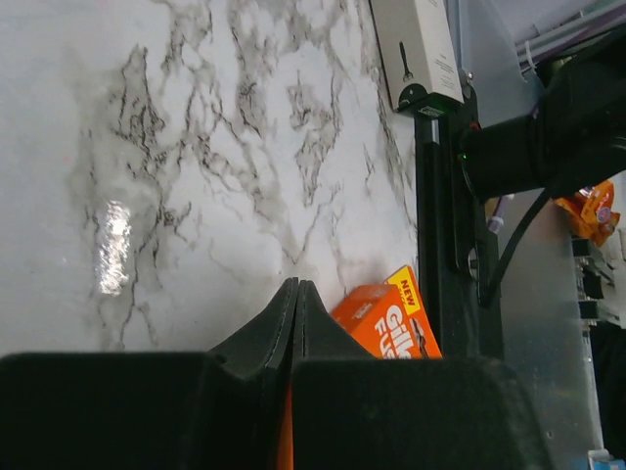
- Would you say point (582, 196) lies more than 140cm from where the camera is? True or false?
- False.
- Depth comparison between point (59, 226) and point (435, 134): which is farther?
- Point (435, 134).
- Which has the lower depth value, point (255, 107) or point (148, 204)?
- Point (148, 204).
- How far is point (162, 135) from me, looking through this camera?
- 14.8cm.
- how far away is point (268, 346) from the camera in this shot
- 8.3cm.
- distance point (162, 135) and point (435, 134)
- 24.2cm.
